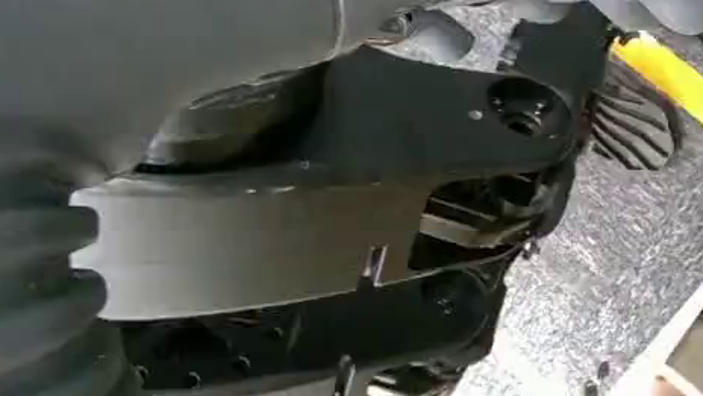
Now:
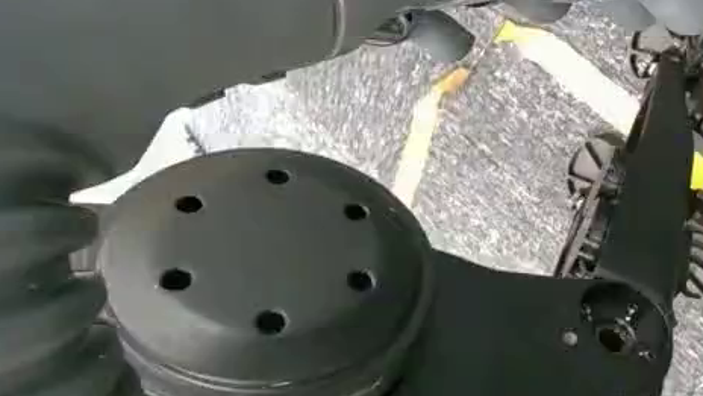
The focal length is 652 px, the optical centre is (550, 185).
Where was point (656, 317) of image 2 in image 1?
[563, 110]
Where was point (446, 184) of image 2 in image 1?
hidden
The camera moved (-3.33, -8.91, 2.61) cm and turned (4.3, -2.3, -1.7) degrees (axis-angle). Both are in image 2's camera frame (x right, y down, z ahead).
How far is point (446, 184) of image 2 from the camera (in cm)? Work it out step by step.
In image 1: hidden, so can't triangulate
Depth ≈ 103.6 cm
